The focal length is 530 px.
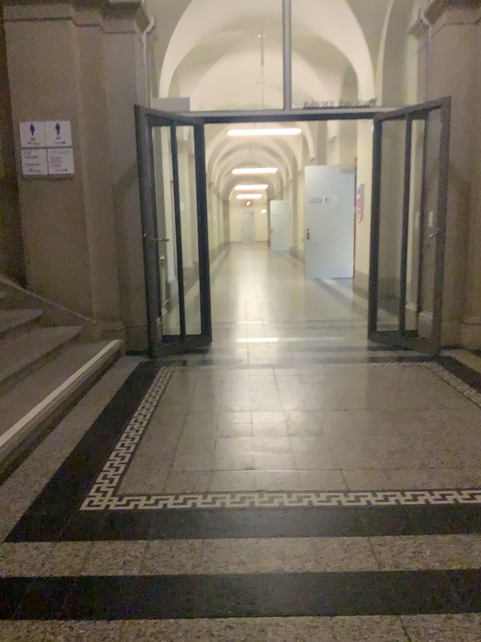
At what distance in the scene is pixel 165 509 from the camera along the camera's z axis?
2137 millimetres

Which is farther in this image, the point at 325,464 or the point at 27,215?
the point at 27,215

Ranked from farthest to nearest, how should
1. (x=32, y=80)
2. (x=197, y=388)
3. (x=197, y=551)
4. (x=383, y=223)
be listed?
1. (x=383, y=223)
2. (x=32, y=80)
3. (x=197, y=388)
4. (x=197, y=551)

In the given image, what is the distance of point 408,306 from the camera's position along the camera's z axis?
4.87 metres

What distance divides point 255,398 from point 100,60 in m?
3.18

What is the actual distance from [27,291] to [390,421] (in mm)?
3259

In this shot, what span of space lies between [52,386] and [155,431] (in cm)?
80

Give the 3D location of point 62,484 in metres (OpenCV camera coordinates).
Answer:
(-0.79, 0.76, 2.37)

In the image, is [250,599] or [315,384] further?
[315,384]

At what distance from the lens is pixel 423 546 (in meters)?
1.85

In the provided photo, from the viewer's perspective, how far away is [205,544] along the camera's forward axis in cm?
190

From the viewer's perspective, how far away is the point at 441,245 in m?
4.64

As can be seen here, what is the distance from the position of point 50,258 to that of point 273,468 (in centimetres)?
301

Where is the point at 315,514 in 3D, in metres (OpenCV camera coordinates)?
(0.30, 0.78, 2.07)

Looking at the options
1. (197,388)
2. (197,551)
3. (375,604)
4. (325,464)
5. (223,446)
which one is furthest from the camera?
(197,388)

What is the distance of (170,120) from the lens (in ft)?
14.7

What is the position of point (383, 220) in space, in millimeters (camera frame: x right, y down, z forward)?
(1353, -876, 4992)

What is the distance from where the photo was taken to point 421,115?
459 centimetres

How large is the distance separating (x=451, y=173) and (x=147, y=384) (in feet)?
10.6

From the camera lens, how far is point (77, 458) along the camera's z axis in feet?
8.63

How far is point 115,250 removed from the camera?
478cm

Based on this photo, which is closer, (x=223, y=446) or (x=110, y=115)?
(x=223, y=446)

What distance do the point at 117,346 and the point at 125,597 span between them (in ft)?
10.2
